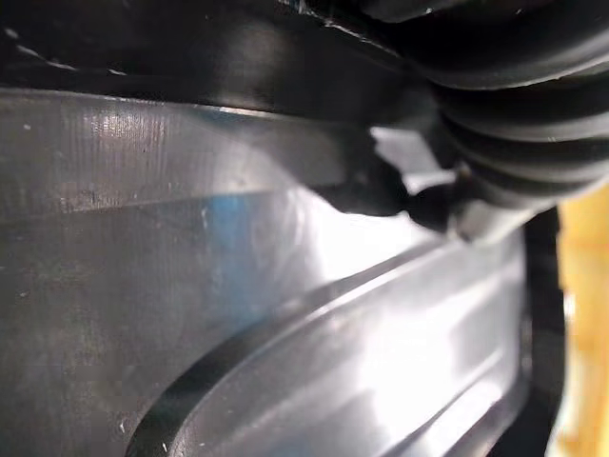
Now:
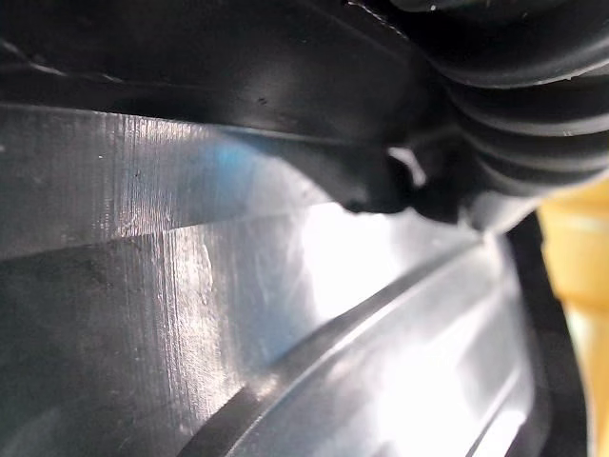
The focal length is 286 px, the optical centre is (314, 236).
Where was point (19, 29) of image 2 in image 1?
on the gripper
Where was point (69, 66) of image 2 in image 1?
on the gripper
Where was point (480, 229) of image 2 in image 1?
on the gripper
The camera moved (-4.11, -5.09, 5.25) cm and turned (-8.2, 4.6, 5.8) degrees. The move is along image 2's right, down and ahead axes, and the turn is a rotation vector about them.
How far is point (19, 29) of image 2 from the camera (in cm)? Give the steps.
Same point in image 1: it moves with the camera, so can't triangulate
Estimated depth ~ 4.0 cm
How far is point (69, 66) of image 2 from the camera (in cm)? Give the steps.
Same point in image 1: it moves with the camera, so can't triangulate
Estimated depth ~ 4.7 cm
